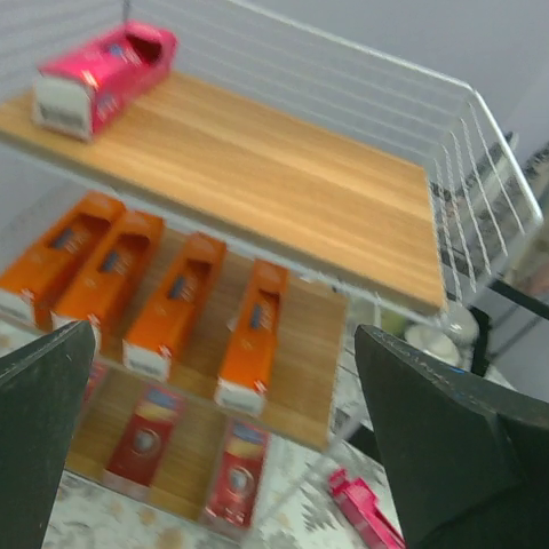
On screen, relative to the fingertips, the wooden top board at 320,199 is higher.
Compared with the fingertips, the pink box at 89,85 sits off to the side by 7.5 cm left.
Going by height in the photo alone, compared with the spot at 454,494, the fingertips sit higher.
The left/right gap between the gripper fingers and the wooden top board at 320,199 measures 6.3 cm right.
